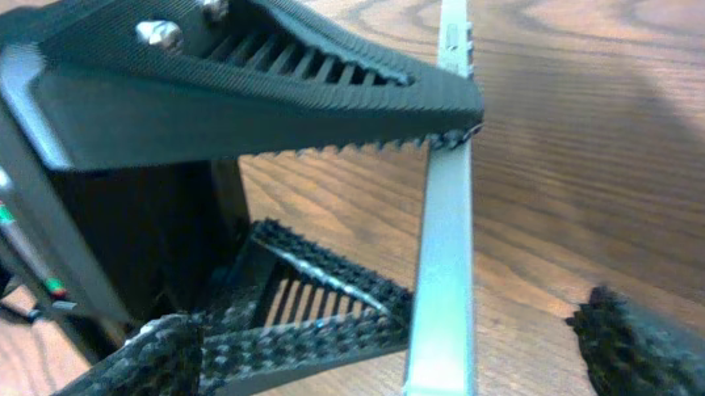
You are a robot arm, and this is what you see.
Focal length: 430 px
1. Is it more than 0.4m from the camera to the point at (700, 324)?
No
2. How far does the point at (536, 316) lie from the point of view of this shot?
0.249m
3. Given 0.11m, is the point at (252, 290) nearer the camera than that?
No
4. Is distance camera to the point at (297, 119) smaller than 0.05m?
No
